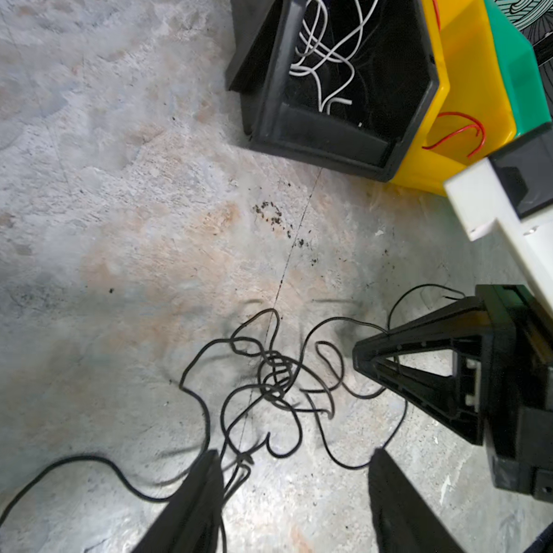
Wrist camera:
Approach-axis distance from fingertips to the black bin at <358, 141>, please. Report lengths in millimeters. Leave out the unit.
165

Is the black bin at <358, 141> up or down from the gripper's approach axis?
up

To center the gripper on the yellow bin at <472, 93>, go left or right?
right

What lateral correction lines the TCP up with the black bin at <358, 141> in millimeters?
right by 45

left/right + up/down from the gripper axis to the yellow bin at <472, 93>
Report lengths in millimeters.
right by 172, up by 107

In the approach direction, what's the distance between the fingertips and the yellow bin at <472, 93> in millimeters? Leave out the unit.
275

